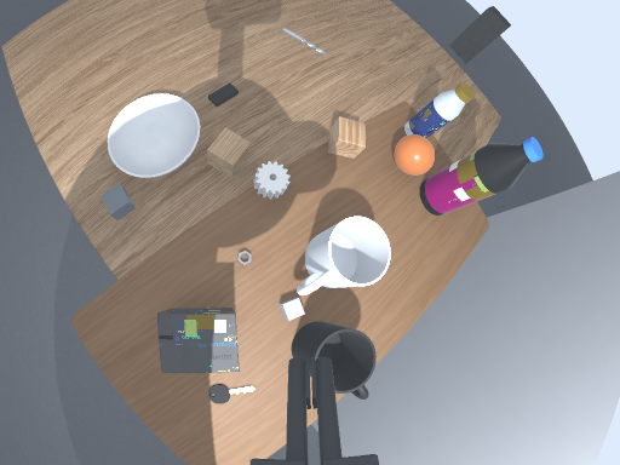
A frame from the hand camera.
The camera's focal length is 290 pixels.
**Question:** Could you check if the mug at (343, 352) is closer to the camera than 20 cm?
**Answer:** no

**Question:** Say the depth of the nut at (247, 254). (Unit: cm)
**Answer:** ~34.9 cm

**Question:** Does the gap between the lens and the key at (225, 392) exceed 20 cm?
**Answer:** yes

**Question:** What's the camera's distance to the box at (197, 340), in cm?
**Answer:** ~23.3 cm

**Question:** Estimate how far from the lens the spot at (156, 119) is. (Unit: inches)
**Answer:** ~13.6 in

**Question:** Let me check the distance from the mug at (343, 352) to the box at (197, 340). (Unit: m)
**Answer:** ~0.197 m

